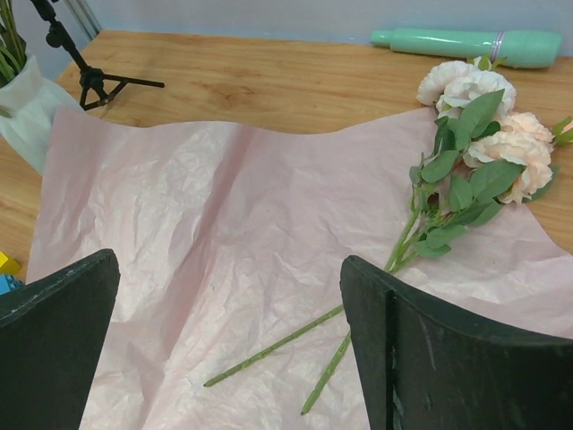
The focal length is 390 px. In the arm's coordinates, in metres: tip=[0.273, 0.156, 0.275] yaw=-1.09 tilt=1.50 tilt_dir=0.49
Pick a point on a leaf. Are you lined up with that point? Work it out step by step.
Leaf: at (493, 178)
Spot straight below the gripper: (307, 391)
Offset right in the picture ≈ 0.202 m
Offset up in the picture ≈ 0.170 m
Picture right, in the arm's axes = (cos(yaw), sin(yaw)) = (cos(-1.09), sin(-1.09)) = (0.462, -0.887)
Picture up, in the arm's axes = (-sin(yaw), cos(yaw)) = (0.887, 0.462)
Move = offset right × picture right + offset up × picture up = 0.202 × (0.462, -0.887) + 0.170 × (0.887, 0.462) = (0.244, -0.101) m
Target = tip + move = (0.273, 0.156) + (0.244, -0.101) = (0.517, 0.055) m
Distance to move = √(0.244² + (-0.101)²) = 0.264 m
Lined up (within 0.02 m)? 0.264 ≥ 0.02, so no
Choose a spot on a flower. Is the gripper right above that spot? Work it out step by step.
Flower: at (448, 71)
Spot straight below the gripper: (307, 391)
Offset right in the picture ≈ 0.207 m
Offset up in the picture ≈ 0.327 m
Picture right, in the arm's axes = (cos(yaw), sin(yaw)) = (cos(-1.09), sin(-1.09)) = (0.462, -0.887)
Picture up, in the arm's axes = (-sin(yaw), cos(yaw)) = (0.887, 0.462)
Move = offset right × picture right + offset up × picture up = 0.207 × (0.462, -0.887) + 0.327 × (0.887, 0.462) = (0.386, -0.033) m
Target = tip + move = (0.273, 0.156) + (0.386, -0.033) = (0.659, 0.123) m
Distance to move = √(0.386² + (-0.033)²) = 0.387 m
Lined up (within 0.02 m)? 0.387 ≥ 0.02, so no
